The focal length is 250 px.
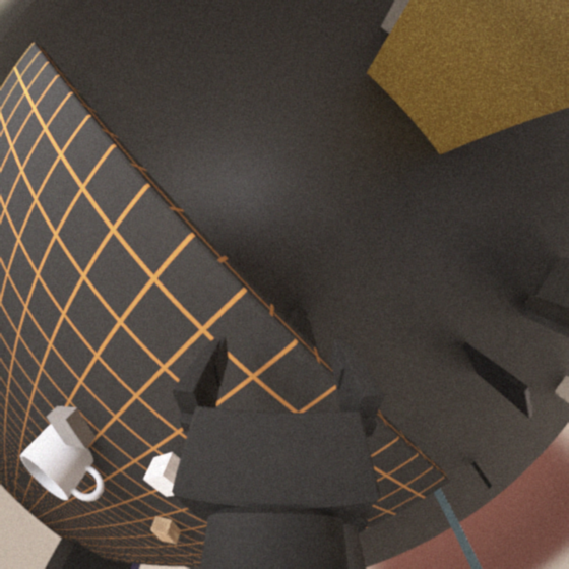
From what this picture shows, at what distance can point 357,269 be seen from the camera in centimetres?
109.3

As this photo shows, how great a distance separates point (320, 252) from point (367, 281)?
255 mm

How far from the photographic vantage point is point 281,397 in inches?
7.58

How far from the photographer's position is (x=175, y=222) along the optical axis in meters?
0.163

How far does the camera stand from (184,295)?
17.4 centimetres

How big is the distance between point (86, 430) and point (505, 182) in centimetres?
188.0

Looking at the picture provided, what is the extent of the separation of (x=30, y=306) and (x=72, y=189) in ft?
0.462

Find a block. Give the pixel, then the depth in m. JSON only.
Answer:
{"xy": [163, 472], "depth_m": 0.179}

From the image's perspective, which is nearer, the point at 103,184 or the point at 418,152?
the point at 103,184

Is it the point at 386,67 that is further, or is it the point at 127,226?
the point at 386,67

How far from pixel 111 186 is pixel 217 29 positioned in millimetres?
1441

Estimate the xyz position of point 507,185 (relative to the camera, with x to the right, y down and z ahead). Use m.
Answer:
(1.307, -0.581, 0.996)

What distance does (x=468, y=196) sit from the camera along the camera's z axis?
1018 millimetres

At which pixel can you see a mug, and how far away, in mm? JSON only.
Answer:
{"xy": [67, 461], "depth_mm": 174}

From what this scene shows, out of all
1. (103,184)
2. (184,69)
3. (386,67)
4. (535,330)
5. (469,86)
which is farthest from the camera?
(535,330)

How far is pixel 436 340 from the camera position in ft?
3.862

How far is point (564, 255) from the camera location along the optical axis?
1.081m

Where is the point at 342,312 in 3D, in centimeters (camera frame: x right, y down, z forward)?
(26.7, 12.8, 113.3)

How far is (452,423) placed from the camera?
132.4 cm
